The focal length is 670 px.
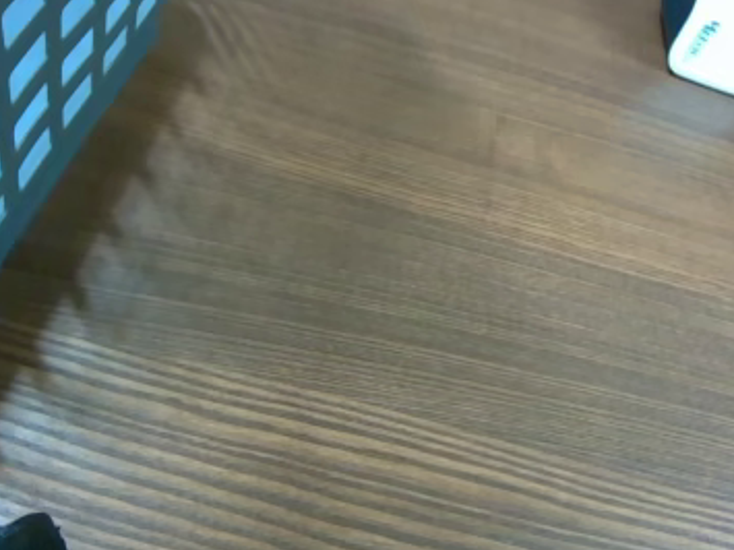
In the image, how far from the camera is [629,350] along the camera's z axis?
0.347 metres

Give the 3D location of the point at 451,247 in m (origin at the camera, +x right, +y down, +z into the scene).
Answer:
(0.046, -0.015, 0.360)

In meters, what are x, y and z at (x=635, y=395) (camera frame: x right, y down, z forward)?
(0.138, 0.062, 0.331)

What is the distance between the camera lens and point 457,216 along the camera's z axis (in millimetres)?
374

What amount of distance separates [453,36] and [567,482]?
31.5 cm

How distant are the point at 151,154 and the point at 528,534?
10.15 inches

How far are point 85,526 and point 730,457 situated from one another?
297 mm

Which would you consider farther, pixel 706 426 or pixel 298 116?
pixel 298 116

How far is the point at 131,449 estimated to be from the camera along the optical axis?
266 millimetres

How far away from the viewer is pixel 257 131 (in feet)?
1.236

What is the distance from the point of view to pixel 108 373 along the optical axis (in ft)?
0.923

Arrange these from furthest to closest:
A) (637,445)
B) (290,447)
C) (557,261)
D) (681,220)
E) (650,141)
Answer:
(650,141)
(681,220)
(557,261)
(637,445)
(290,447)

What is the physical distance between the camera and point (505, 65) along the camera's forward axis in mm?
467

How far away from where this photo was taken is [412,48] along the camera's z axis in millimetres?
451

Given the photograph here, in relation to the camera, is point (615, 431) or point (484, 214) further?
point (484, 214)

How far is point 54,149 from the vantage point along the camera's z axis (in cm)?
29.8

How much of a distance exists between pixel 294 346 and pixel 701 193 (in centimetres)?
30.1

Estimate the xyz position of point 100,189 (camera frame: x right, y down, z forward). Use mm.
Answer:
(-127, -41, 332)

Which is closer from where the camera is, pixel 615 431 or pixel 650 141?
pixel 615 431

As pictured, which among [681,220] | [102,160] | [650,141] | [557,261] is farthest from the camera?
[650,141]

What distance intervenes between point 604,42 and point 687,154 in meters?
0.117

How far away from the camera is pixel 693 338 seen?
362 millimetres
